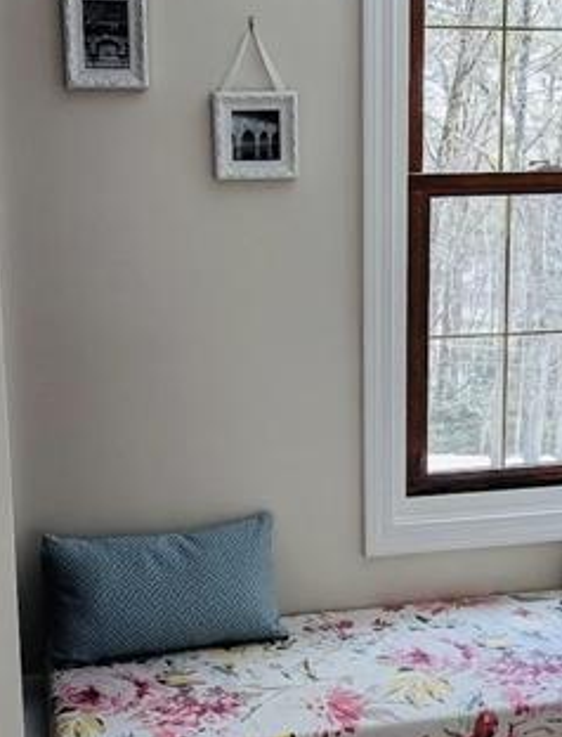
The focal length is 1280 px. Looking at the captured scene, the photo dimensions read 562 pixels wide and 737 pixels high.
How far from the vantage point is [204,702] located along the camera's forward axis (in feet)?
7.37

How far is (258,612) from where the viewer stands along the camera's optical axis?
8.21 ft

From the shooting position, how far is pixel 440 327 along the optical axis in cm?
276

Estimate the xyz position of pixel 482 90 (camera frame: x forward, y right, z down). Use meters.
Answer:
(2.71, 0.43, -0.58)

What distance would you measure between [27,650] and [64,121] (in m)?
1.04

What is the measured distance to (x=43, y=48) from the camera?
2431 mm

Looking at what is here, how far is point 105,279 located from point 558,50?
108 centimetres

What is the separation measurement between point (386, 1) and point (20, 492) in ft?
3.97

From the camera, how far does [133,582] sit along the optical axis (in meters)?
2.44

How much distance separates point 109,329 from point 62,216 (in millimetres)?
234

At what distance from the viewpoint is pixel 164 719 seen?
2188mm

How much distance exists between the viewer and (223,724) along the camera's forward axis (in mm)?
2169

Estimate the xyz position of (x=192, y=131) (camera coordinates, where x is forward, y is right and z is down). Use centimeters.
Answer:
(252, -17, -46)

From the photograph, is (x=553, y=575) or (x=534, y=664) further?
(x=553, y=575)

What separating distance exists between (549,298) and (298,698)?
107 cm

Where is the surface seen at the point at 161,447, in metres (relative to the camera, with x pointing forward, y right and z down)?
(2.60, -0.24, 0.16)

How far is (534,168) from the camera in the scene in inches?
108

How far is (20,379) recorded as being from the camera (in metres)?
2.51

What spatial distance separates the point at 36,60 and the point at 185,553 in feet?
3.18
